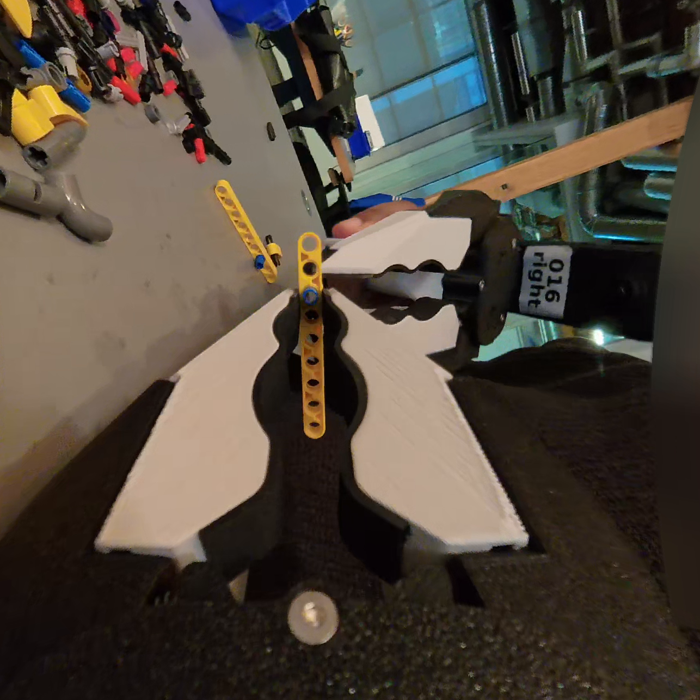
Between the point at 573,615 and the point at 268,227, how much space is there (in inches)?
12.42

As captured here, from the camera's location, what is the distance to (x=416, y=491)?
73 mm

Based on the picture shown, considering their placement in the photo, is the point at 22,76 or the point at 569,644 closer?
the point at 569,644

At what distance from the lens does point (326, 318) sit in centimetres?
13.2

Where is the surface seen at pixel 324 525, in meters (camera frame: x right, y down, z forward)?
(-0.011, 0.070, 0.176)

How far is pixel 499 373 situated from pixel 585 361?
5.9cm

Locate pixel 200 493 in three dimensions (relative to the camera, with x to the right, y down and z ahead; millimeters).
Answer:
(-24, 23, 70)

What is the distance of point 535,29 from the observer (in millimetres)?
4282

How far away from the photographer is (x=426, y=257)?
0.645ft

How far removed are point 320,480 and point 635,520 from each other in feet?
0.47

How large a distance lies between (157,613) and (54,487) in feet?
0.10

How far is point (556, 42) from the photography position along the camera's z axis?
13.881 ft

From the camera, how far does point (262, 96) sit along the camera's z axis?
0.48 metres

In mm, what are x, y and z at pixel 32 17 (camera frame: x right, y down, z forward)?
(-101, -105, 129)

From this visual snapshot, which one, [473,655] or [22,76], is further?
[22,76]

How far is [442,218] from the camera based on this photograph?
0.20m

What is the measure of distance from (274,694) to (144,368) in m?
0.11

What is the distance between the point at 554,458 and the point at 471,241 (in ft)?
0.55

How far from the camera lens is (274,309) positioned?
0.392 feet

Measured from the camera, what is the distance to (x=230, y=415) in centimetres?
8.4
